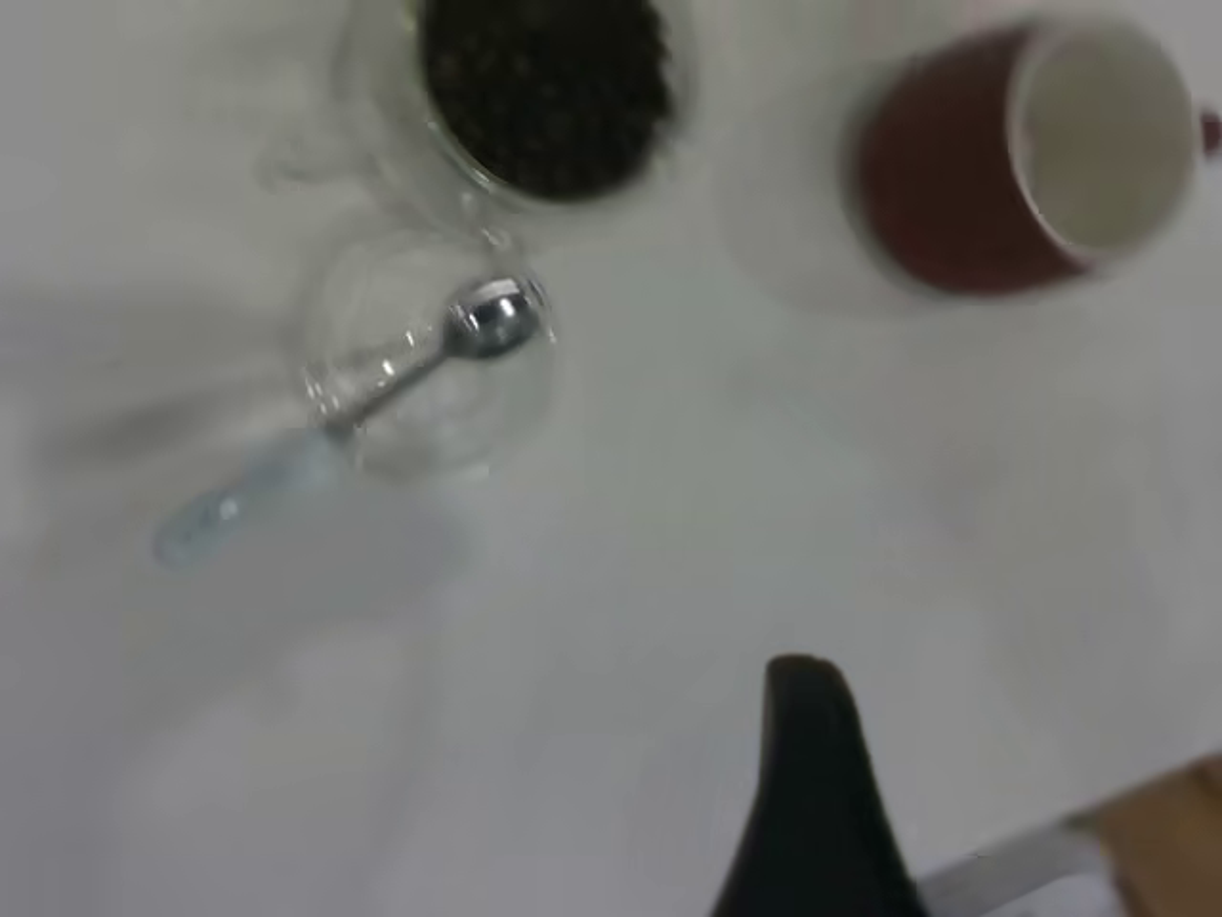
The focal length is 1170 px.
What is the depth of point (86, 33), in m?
0.363
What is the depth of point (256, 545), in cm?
38.7
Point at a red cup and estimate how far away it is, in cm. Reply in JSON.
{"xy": [982, 199], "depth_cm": 38.5}
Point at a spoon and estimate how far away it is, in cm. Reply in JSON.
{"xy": [493, 316], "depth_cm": 40.5}
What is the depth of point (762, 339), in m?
0.444
